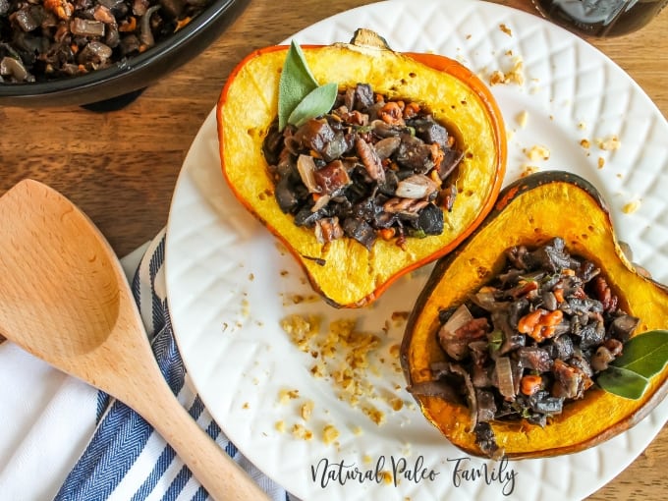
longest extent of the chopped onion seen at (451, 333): 23 mm
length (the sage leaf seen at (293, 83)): 38 mm
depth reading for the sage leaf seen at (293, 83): 468 mm
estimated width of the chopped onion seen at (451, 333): 14 mm
